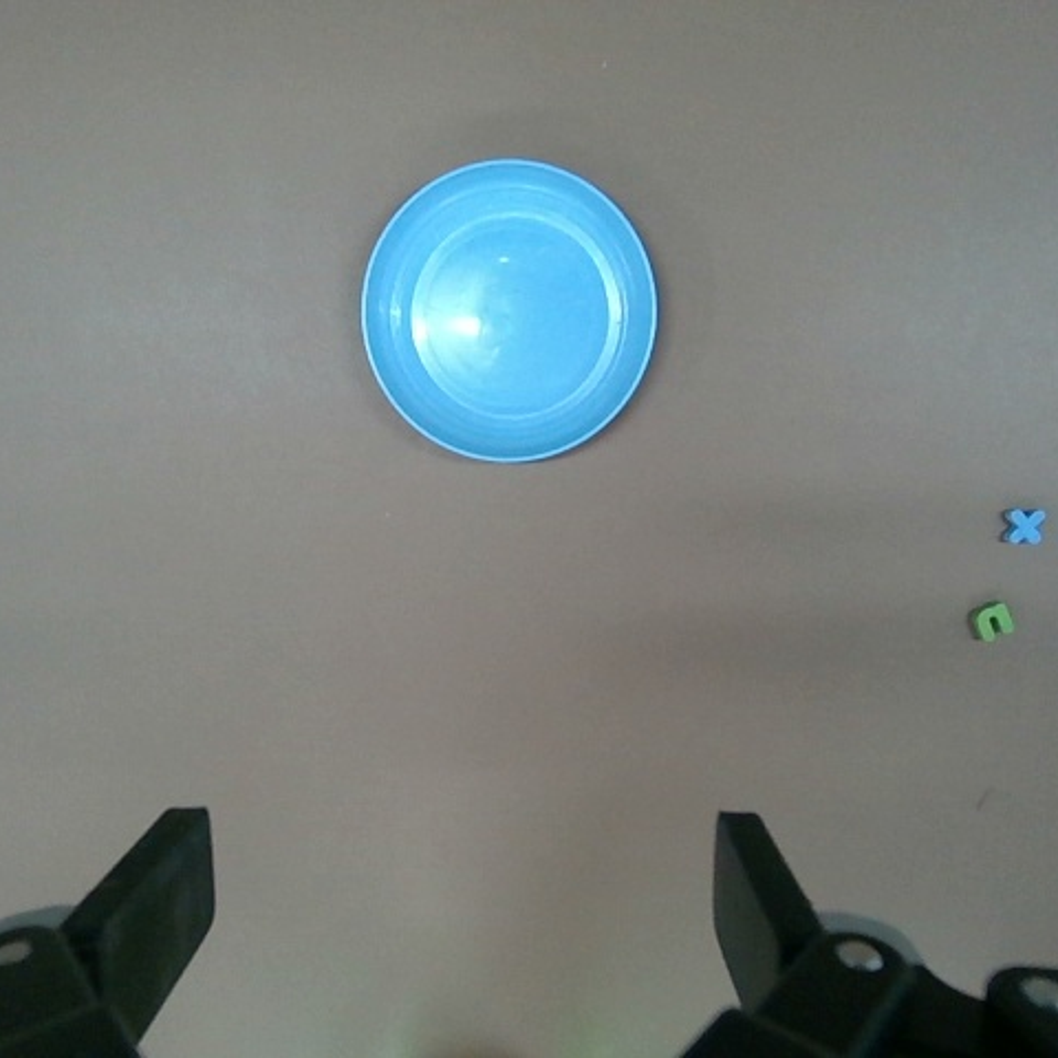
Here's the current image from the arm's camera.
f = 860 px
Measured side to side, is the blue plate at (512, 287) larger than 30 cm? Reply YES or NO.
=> NO
